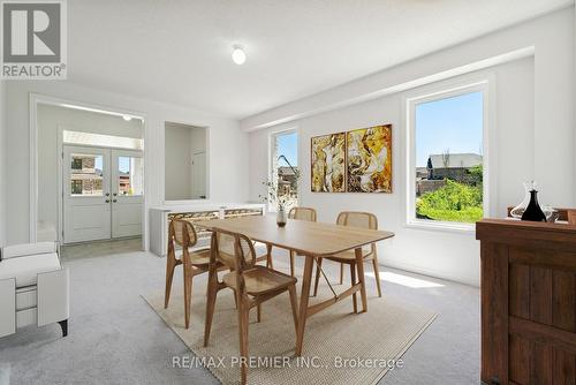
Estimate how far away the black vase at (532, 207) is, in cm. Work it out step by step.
Edges: (533, 189), (533, 221)
Actual size ~ 18.2 cm
Apparent size = 221 - 189 = 32 px
Focal length ~ 260 px
Depth = focal length * actual size / apparent size = 260 * 18.2 / 32 = 147.9 cm
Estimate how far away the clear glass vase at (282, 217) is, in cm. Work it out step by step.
Edges: (281, 207), (281, 227)
Actual size ~ 20.5 cm
Apparent size = 227 - 207 = 20 px
Depth = focal length * actual size / apparent size = 260 * 20.5 / 20 = 266.5 cm
